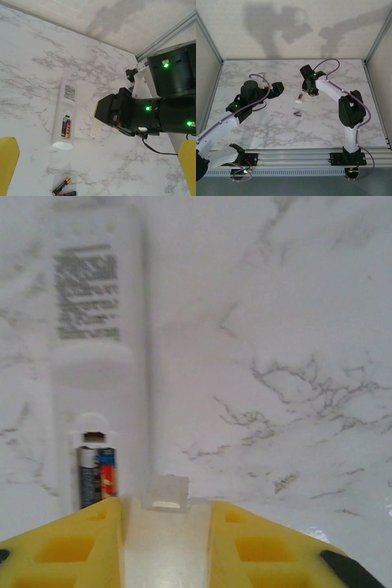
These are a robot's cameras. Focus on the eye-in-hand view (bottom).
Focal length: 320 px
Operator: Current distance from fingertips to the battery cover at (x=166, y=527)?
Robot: 0.008 m
